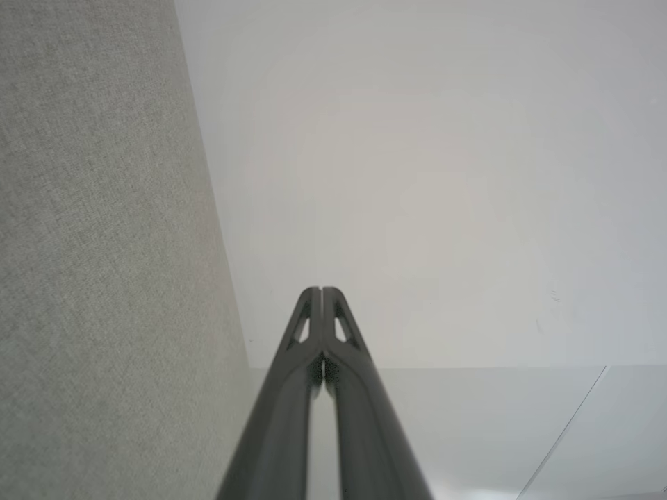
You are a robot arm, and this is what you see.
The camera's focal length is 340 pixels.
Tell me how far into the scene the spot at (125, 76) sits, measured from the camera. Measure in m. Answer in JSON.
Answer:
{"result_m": 0.208}
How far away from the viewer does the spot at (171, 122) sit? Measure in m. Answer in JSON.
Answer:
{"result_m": 0.276}
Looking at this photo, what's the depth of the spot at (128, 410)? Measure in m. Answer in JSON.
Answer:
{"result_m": 0.214}
